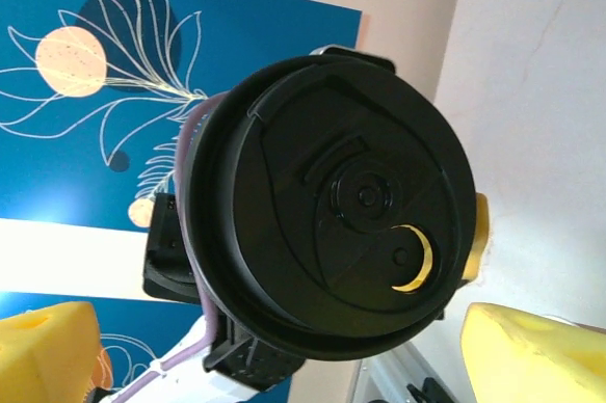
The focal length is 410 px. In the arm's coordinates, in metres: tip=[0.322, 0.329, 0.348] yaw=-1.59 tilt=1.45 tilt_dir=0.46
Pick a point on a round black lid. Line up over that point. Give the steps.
Round black lid: at (344, 209)
Where the gripper would land: (295, 323)
Offset right in the image ≈ 0.012 m
Offset up in the image ≈ 0.025 m
Image right, in the arm's axes = (cos(yaw), sin(yaw)) = (cos(-1.59), sin(-1.59)) = (-0.019, -1.000)
Image up, in the arm's axes = (-sin(yaw), cos(yaw)) = (1.000, -0.019)
Move = offset right * image right + offset up * image up = 0.012 * (-0.019, -1.000) + 0.025 * (1.000, -0.019) = (0.025, -0.012) m
New position = tip + move = (0.322, 0.329) + (0.025, -0.012) = (0.347, 0.317) m
Length of the move = sqrt(0.025^2 + (-0.012)^2) = 0.028 m
Already lined up (within 0.02 m)? 0.028 >= 0.02, so no
